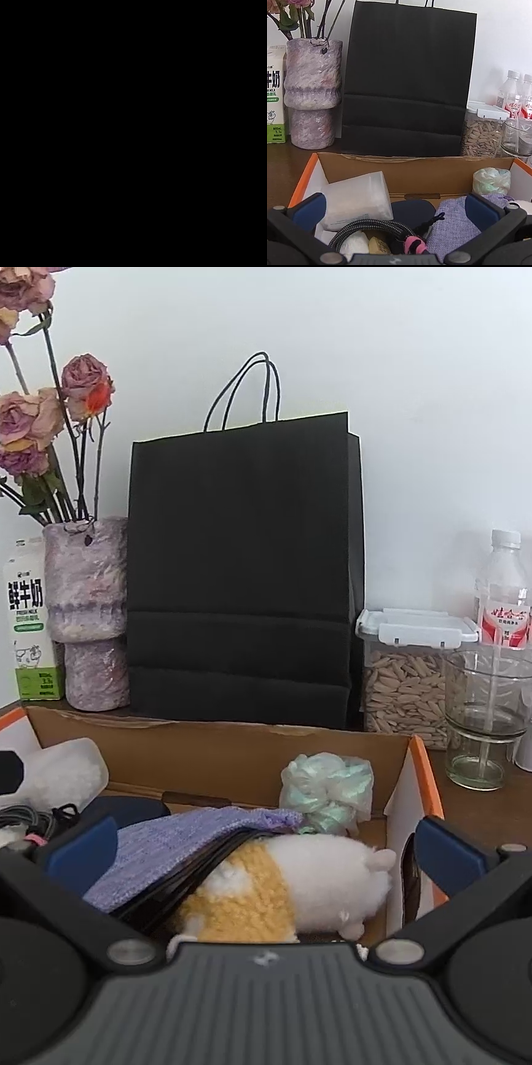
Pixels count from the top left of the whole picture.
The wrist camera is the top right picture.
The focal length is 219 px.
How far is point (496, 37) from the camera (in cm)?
49.8
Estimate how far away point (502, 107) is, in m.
0.511
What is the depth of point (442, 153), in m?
0.473
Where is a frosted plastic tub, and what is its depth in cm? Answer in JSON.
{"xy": [358, 202], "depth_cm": 23.9}
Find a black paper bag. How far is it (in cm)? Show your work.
Pixel: (406, 76)
Edges: (344, 74), (469, 89)
Size in pixels = sqrt((469 - 344)**2 + (89 - 74)**2) = 126 px
True size ~ 25.5 cm
Depth = focal length * true size / size in pixels = 219 * 25.5 / 126 = 44.3 cm
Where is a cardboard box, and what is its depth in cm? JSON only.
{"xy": [418, 170], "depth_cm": 32.1}
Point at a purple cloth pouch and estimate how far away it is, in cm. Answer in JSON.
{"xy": [456, 225], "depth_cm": 22.5}
